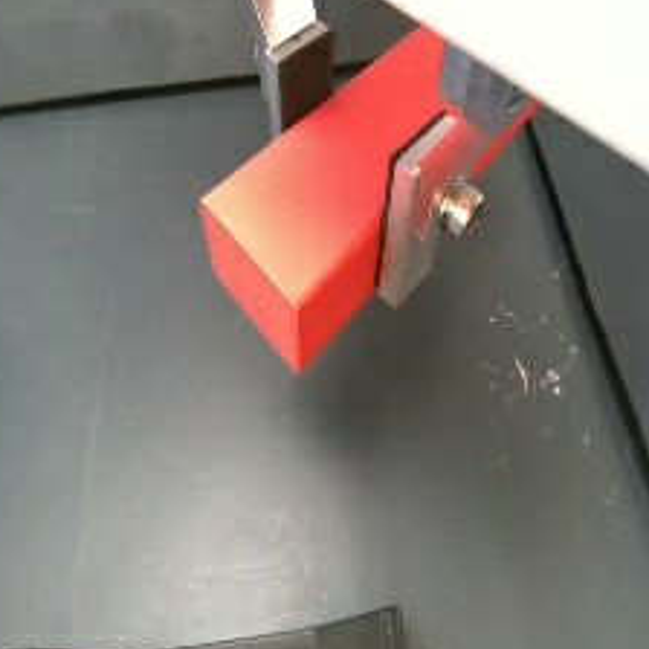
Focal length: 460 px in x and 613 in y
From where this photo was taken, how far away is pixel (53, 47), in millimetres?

288 mm

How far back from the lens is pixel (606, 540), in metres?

0.193 m

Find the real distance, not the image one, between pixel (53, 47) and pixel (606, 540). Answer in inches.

14.6 in

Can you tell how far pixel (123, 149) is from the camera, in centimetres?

28.6 cm

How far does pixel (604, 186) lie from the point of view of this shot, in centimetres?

23.3 cm

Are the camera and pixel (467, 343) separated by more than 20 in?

no

